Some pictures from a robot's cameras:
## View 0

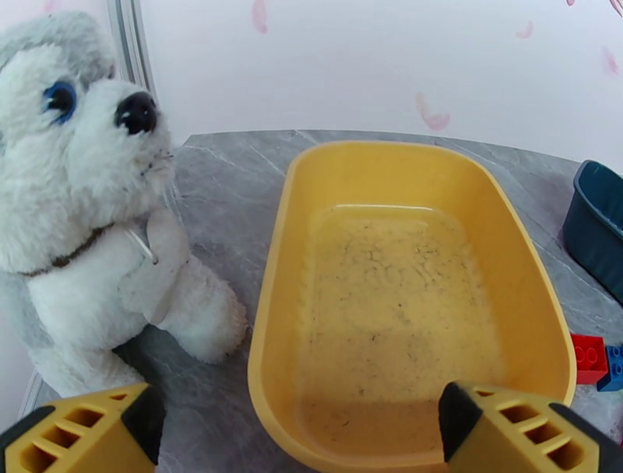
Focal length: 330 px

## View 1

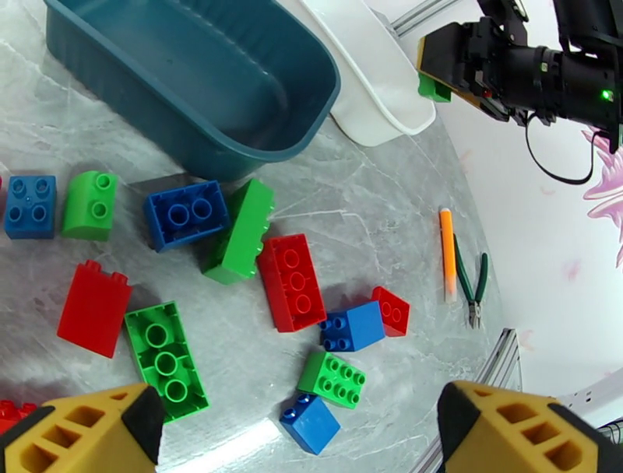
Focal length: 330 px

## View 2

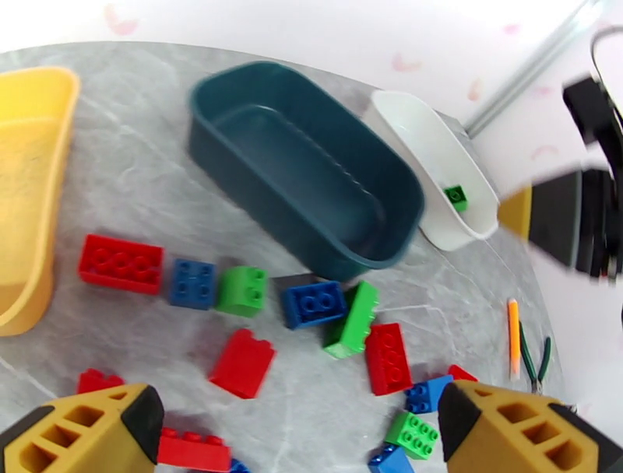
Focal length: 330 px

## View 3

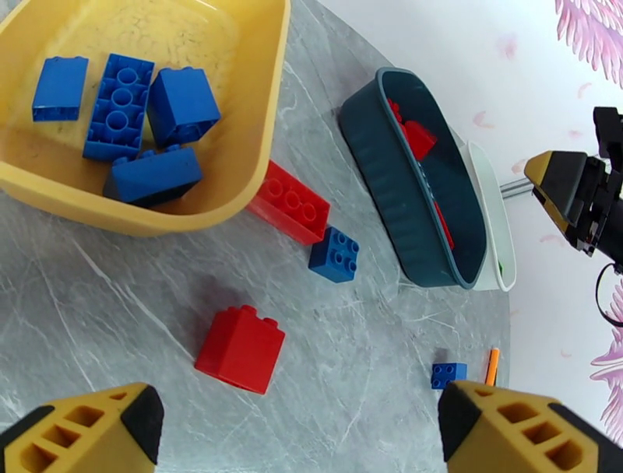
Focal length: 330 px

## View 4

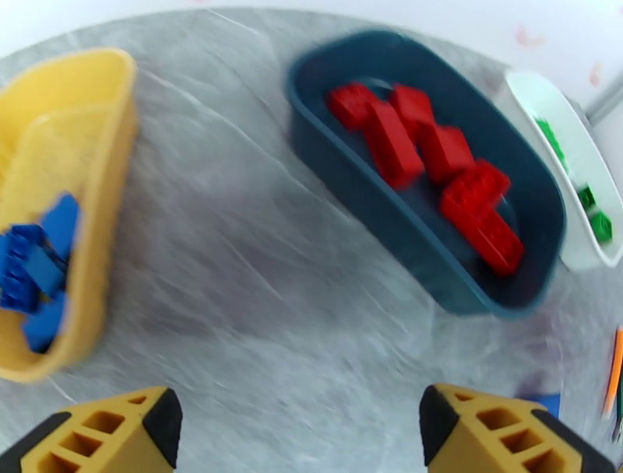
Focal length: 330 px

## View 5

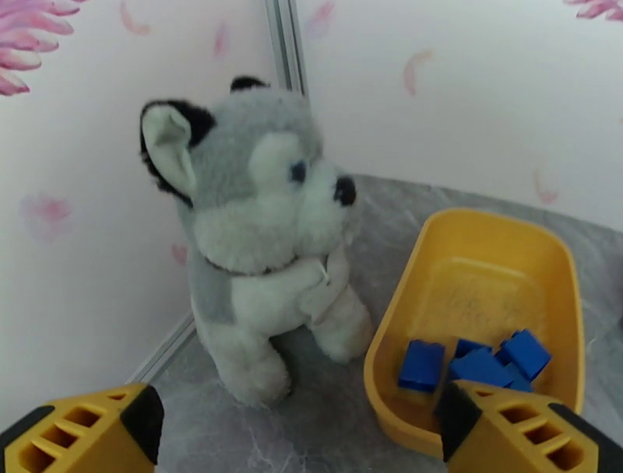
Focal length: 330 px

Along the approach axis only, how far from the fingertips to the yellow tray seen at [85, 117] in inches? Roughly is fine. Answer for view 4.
8 inches ahead.

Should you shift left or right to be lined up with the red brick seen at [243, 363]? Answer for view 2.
Should be left.

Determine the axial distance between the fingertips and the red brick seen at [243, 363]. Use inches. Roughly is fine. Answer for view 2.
I'd say 4 inches.

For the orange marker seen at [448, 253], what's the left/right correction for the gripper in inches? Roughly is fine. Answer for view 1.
It comes to 8 inches right.

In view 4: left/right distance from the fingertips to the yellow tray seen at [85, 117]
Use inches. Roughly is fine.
Should be 8 inches left.

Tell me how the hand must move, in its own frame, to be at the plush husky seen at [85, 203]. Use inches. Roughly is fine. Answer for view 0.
Travel 3 inches left, 2 inches up and 1 inch forward.

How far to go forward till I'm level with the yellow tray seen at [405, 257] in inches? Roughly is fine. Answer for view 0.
About 6 inches along the axis.

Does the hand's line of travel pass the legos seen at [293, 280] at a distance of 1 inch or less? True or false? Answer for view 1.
false

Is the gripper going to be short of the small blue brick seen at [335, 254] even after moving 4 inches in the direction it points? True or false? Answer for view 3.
true

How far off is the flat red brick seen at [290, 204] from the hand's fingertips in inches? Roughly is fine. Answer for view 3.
roughly 6 inches

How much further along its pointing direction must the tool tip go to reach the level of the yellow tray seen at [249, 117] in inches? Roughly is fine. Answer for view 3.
5 inches forward.

